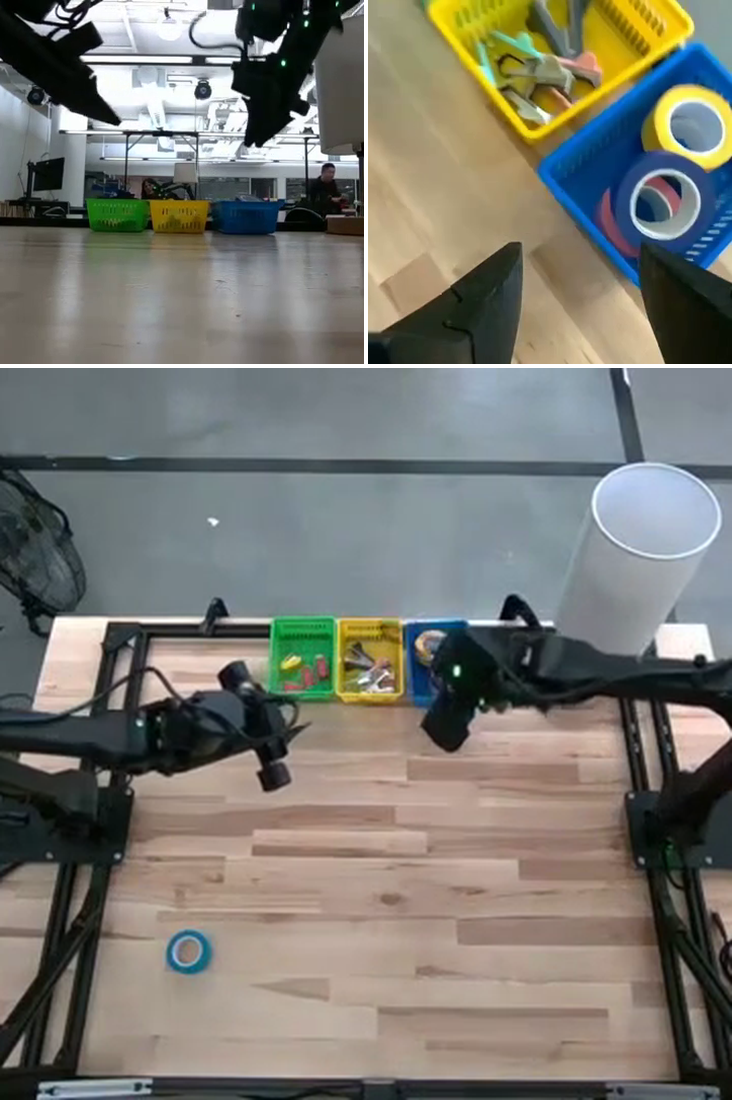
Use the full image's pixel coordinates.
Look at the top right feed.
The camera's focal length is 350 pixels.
| distance from fingertips to the blue basket at (577, 172) (mm) | 164 |
